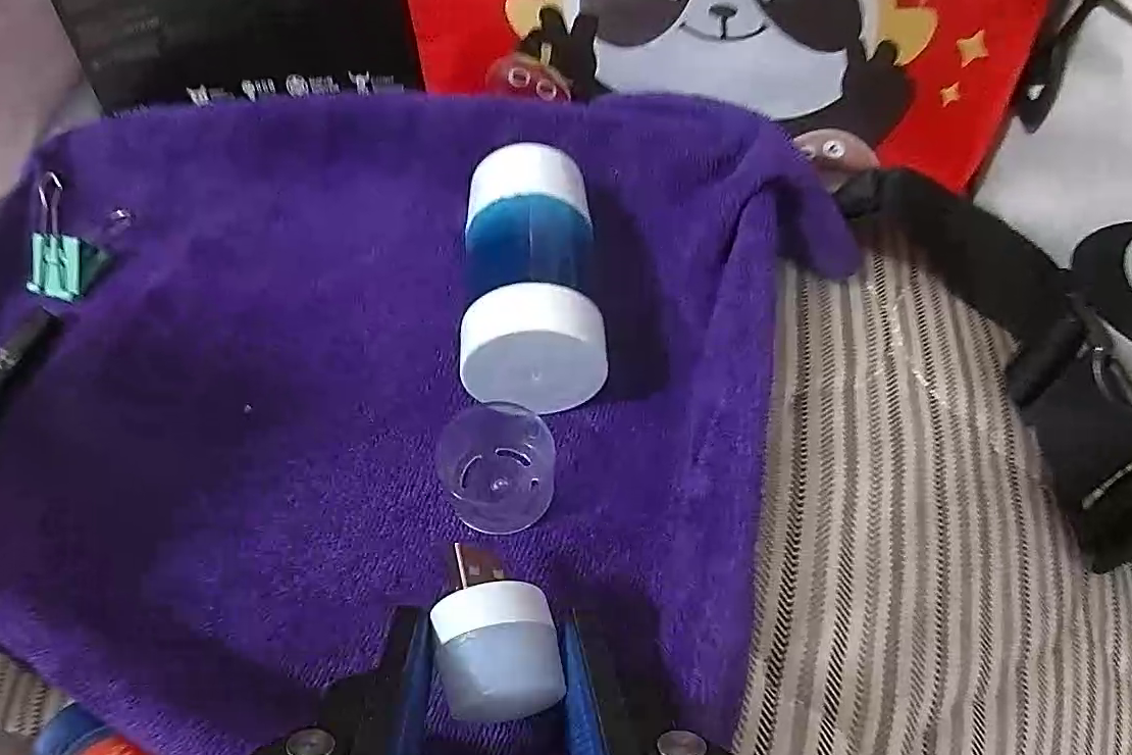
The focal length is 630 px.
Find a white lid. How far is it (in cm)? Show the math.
Position in the image: (531, 342)
Edge pixels: (460, 347), (605, 347)
Span in pixels = 605 - 460 = 145 px
True span ≈ 3.3 cm
Depth = focal length × true span / span in pixels = 630 × 3.3 / 145 = 14.3 cm
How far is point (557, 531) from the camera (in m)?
0.15
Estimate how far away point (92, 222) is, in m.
0.24
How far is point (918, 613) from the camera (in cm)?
13.4
